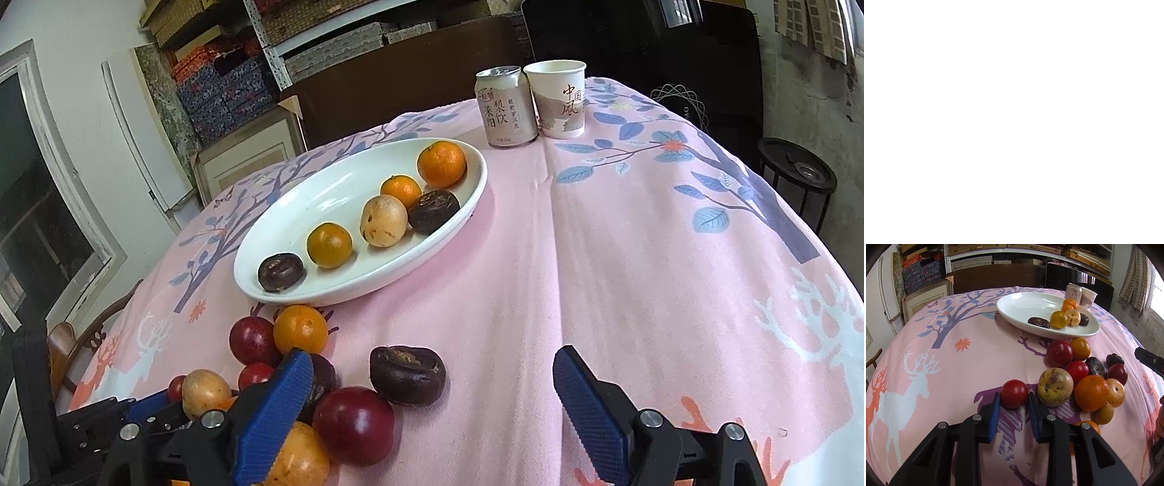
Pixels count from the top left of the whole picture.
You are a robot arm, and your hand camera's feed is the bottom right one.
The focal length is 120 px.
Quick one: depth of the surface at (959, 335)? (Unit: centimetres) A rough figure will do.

Roughly 21 cm.

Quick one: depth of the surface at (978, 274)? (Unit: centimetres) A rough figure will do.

Roughly 78 cm.

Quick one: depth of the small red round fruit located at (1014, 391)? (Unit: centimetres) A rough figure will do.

Roughly 11 cm.

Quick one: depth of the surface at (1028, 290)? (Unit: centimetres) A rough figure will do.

Roughly 45 cm.

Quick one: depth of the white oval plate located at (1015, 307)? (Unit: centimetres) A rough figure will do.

Roughly 28 cm.

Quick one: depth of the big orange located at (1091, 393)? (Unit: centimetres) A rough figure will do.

Roughly 10 cm.

